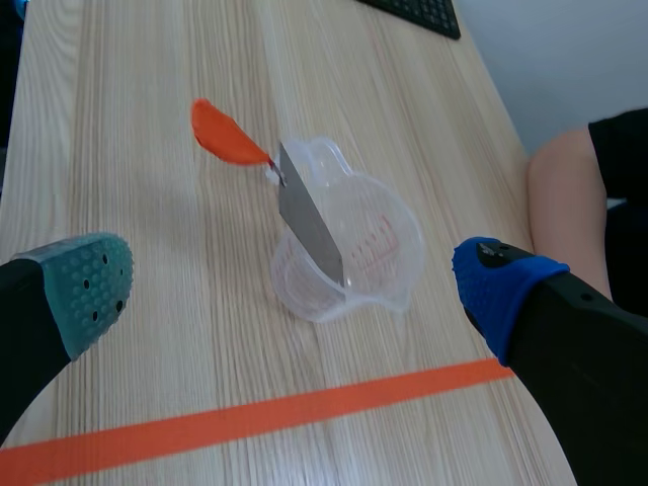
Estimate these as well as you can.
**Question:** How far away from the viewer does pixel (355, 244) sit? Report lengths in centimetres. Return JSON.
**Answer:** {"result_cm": 32.2}

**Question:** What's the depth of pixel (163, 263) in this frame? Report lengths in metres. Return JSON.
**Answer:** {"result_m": 0.274}

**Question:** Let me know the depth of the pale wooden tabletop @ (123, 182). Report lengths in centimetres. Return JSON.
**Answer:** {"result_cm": 28.6}

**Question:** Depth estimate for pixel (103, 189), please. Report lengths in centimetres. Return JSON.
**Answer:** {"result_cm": 27.8}

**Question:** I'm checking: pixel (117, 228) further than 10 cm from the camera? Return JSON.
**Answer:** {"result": true}

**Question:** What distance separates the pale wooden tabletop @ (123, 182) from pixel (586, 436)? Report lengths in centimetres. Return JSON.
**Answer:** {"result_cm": 30.2}

